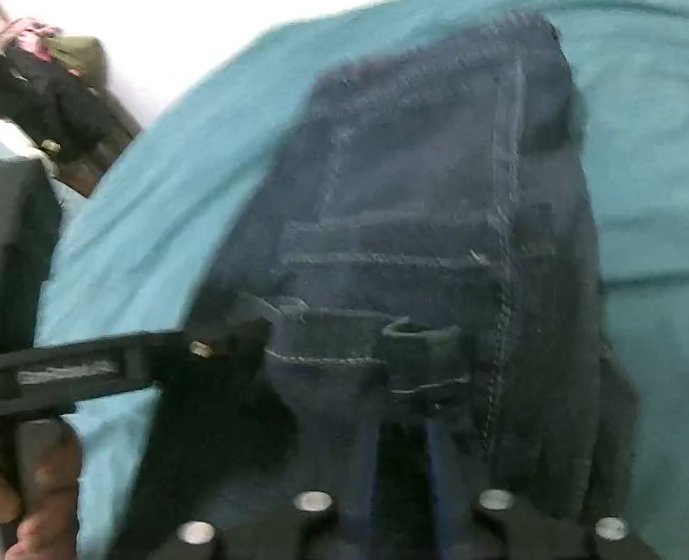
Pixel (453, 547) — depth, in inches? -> 2.3 inches.
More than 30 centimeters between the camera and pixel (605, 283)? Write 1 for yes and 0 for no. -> 0
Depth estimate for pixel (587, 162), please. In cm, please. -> 20.2 centimeters.
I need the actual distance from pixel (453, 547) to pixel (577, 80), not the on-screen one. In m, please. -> 0.354 meters.
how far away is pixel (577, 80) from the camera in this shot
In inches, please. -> 10.2 inches.
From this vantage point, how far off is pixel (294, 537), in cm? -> 6.2 centimeters.
